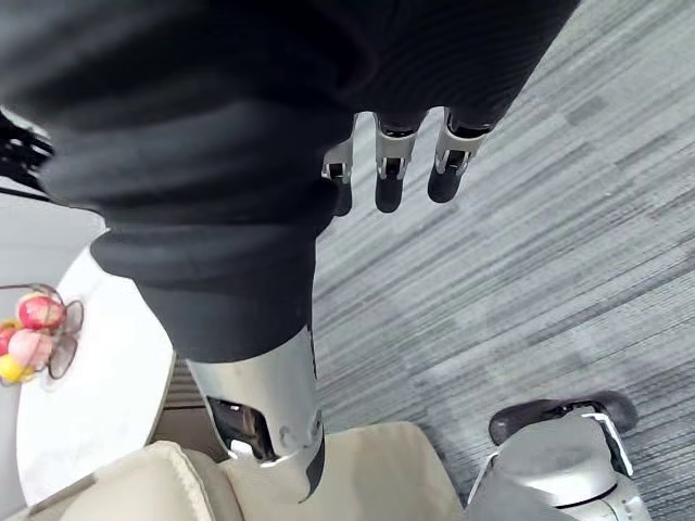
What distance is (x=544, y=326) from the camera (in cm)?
54.1

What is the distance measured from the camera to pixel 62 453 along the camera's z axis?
0.61 metres

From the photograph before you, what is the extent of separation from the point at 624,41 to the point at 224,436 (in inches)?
36.07

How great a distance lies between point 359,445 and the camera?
41.9 centimetres

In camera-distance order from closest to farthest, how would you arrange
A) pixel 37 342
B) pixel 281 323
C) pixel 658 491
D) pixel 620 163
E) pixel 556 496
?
pixel 281 323, pixel 556 496, pixel 658 491, pixel 620 163, pixel 37 342

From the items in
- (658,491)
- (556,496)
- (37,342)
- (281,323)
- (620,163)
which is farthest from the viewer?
(37,342)

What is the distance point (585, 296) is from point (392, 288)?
1.098ft

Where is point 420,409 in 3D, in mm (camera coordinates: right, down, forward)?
(150, 251, 603)

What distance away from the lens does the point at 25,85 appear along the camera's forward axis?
3.8cm

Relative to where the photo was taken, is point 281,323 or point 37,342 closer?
point 281,323

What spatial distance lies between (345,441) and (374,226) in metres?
0.51

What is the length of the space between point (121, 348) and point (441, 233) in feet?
2.21

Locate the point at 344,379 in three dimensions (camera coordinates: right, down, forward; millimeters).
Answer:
(13, 227, 703)

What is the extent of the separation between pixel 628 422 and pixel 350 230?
2.022ft

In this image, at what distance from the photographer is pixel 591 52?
636mm

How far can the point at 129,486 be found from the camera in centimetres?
26.4

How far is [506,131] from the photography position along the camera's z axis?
68.0 centimetres

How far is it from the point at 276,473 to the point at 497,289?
1.975ft

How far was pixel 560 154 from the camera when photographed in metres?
0.61

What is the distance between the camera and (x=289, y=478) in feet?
0.26

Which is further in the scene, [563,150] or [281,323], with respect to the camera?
[563,150]

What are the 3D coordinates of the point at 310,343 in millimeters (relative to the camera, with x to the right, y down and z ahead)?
(-7, 16, 75)
